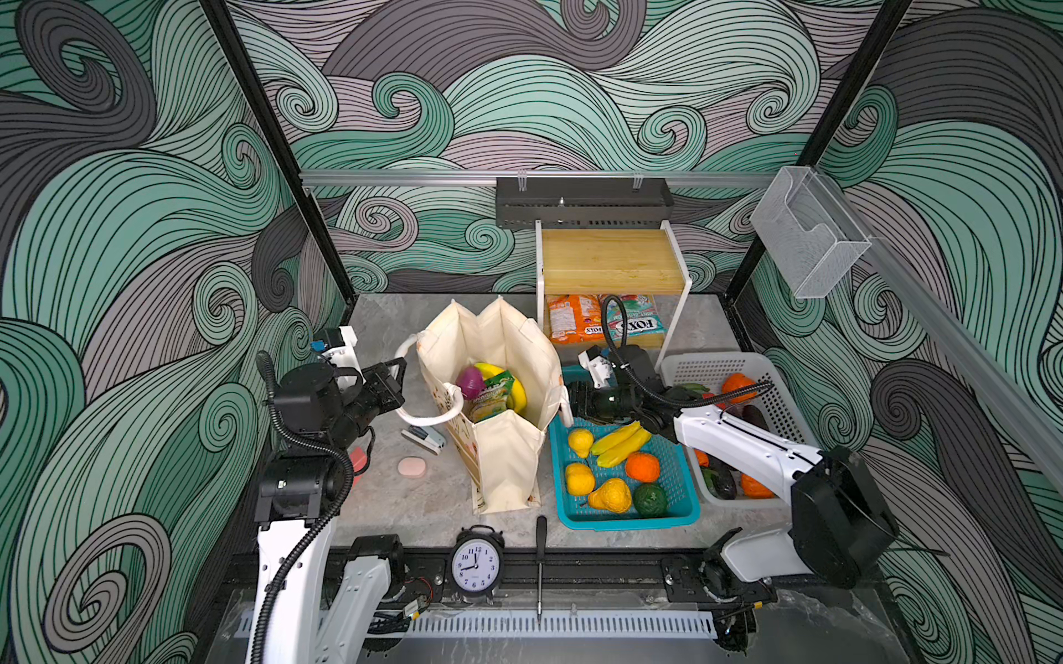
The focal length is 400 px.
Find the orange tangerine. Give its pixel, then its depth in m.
(643, 467), 0.833 m
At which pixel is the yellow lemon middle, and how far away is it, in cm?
(581, 441), 88.4 cm
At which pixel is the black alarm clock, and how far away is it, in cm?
(476, 558), 75.1 cm
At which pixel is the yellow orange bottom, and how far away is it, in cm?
(581, 481), 82.0 cm
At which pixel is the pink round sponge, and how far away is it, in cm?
(409, 467), 87.8 cm
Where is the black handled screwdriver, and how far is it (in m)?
(541, 524), 0.809 m
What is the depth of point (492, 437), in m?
0.674
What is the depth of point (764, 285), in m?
1.120
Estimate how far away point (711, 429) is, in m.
0.552
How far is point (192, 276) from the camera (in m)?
0.689
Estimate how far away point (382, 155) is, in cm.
95.3
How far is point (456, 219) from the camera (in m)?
1.082
